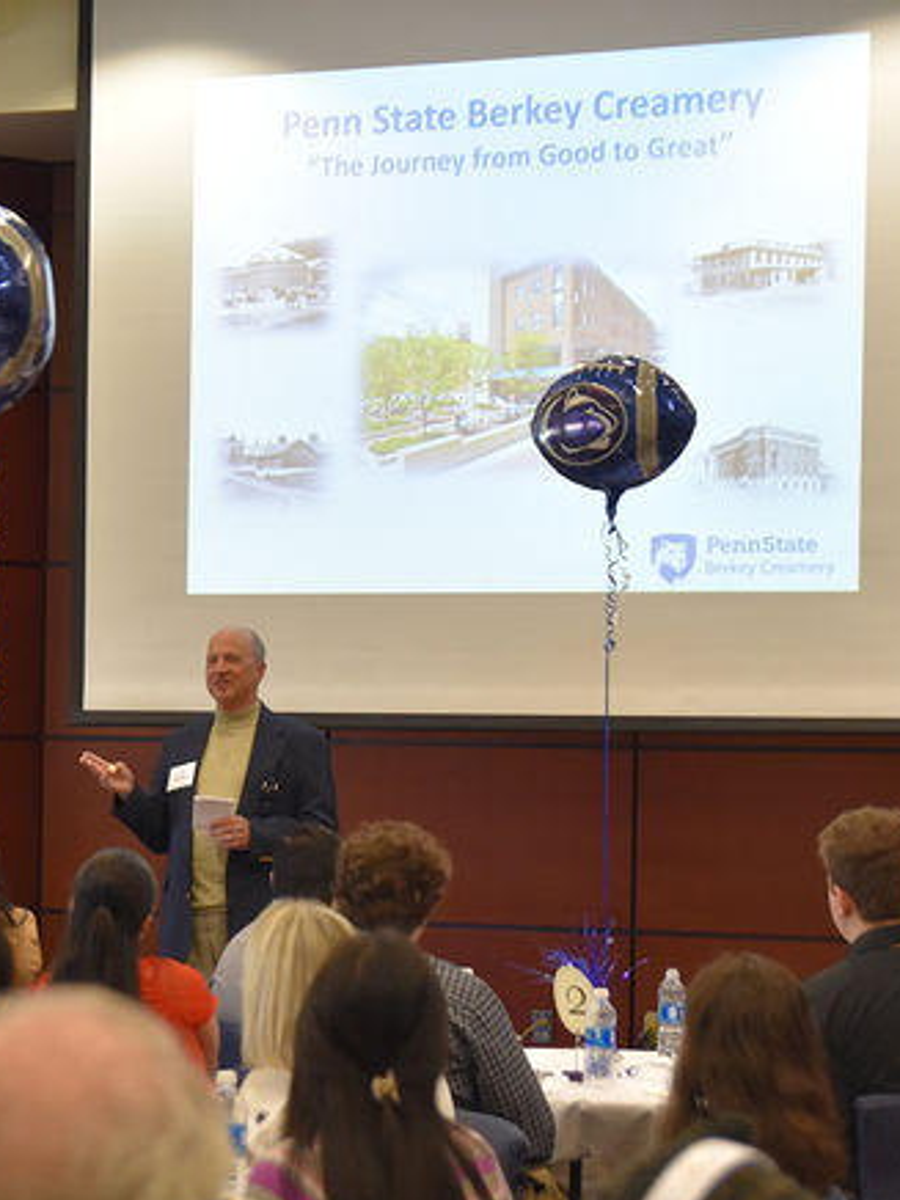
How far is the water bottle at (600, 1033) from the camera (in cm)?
471.5
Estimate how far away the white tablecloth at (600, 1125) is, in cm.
440.6
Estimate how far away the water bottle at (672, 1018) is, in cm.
492.2
